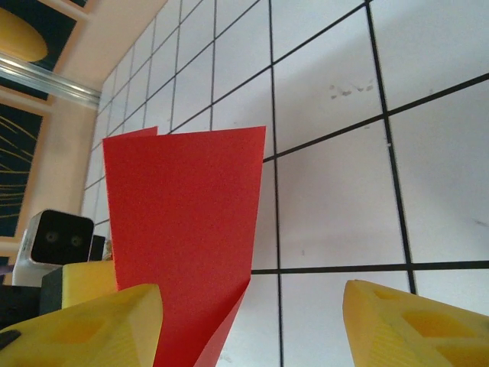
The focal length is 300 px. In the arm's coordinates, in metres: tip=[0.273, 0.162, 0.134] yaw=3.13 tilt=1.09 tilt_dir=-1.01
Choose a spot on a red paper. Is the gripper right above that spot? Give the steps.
Red paper: at (184, 190)
Going straight down, the gripper lands at: (408, 298)
Offset right in the picture ≈ -0.033 m
Offset up in the picture ≈ 0.044 m
Picture right, in the arm's axes = (cos(yaw), sin(yaw)) = (cos(3.13), sin(3.13)) = (-1.000, 0.012)
Picture up, in the arm's axes = (-sin(yaw), cos(yaw)) = (-0.012, -1.000)
Move = offset right * picture right + offset up * picture up = -0.033 * (-1.000, 0.012) + 0.044 * (-0.012, -1.000) = (0.032, -0.044) m
New position = tip + move = (0.273, 0.162) + (0.032, -0.044) = (0.305, 0.118) m
Length of the move = sqrt(0.032^2 + (-0.044)^2) = 0.054 m
Lined up (within 0.02 m)? 0.054 >= 0.02, so no
